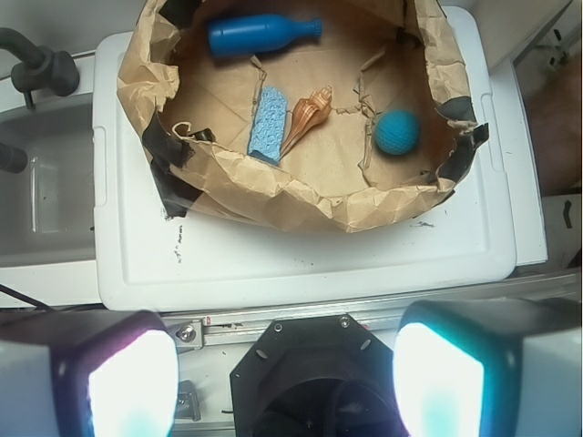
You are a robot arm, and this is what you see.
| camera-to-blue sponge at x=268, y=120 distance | 27.0 centimeters |
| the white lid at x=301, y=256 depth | 28.0 centimeters |
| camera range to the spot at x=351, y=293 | 27.7 centimeters |
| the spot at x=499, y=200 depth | 28.4 centimeters |
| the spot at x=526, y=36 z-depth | 23.2 centimeters |
